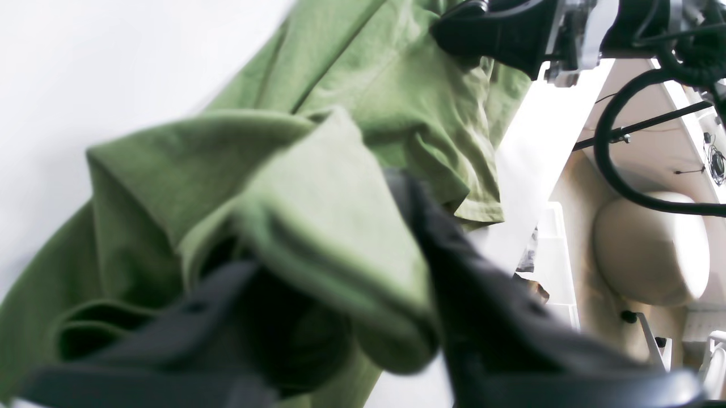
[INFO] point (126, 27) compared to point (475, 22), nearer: point (126, 27)
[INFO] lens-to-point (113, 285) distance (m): 0.126
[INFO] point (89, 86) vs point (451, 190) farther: point (451, 190)
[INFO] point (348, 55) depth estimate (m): 0.236
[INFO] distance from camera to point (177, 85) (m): 0.171
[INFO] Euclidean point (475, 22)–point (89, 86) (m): 0.273
